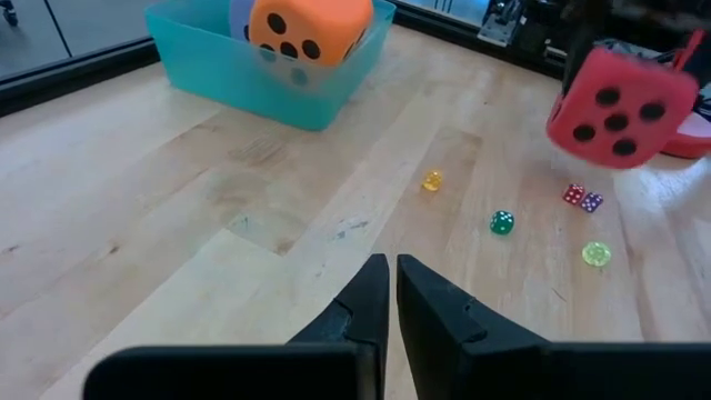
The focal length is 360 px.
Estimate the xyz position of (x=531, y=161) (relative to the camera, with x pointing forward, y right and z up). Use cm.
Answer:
(37.1, 17.9, 4.3)

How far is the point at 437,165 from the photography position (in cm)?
33.5

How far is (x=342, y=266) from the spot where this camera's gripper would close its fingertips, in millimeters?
128

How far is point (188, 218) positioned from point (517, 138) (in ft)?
1.126

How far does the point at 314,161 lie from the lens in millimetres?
307

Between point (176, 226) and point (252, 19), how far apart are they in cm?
17.1

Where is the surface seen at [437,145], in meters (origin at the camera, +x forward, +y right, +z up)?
(0.361, 0.079, 0.059)

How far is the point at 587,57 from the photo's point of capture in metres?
0.280

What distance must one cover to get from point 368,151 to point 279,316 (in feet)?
0.589

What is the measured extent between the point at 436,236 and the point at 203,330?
0.546 ft

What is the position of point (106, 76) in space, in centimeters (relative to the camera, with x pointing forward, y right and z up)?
(33.6, -23.9, 12.1)

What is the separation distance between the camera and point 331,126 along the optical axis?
35.1 centimetres

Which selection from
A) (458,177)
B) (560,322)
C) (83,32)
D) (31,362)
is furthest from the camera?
(83,32)

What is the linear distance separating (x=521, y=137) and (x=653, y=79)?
151mm

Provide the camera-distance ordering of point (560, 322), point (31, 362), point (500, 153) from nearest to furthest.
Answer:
1. point (31, 362)
2. point (560, 322)
3. point (500, 153)

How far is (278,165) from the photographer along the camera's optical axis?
29.5 centimetres

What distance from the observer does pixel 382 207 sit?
281 mm

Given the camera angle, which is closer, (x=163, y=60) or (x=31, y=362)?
(x=31, y=362)

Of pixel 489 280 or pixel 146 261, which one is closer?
pixel 146 261

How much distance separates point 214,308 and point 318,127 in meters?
0.193

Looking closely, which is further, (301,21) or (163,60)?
(163,60)

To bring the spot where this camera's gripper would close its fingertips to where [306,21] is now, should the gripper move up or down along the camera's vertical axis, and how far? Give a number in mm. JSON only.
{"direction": "up", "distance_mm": 155}

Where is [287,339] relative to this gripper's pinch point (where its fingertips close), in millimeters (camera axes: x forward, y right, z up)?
(83, -48, -54)

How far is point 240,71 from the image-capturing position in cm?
31.1

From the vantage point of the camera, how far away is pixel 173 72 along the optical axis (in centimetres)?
33.5

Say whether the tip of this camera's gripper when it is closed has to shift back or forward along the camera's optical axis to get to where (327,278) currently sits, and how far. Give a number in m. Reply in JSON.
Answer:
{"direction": "forward", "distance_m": 0.116}

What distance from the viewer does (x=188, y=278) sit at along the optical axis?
8.18 inches
